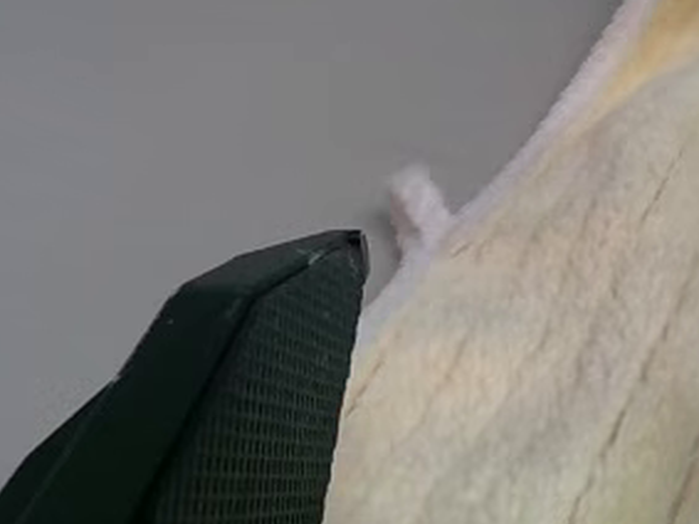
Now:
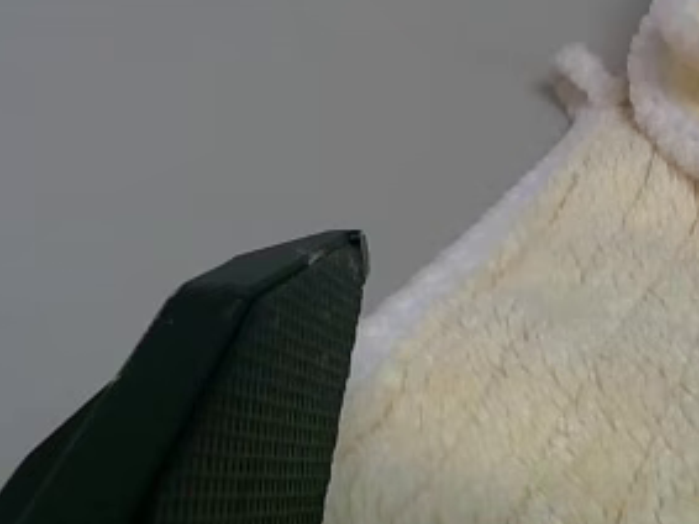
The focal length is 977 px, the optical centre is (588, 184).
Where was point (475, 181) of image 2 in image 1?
hidden
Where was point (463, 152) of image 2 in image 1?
hidden
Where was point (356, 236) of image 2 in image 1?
on the gripper
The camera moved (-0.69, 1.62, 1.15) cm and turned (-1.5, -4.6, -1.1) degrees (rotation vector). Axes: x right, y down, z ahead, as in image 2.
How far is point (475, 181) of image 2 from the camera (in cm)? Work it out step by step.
In image 1: hidden, so can't triangulate
Depth ≈ 20.0 cm
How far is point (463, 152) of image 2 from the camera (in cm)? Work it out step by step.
In image 1: hidden, so can't triangulate
Depth ≈ 21.0 cm
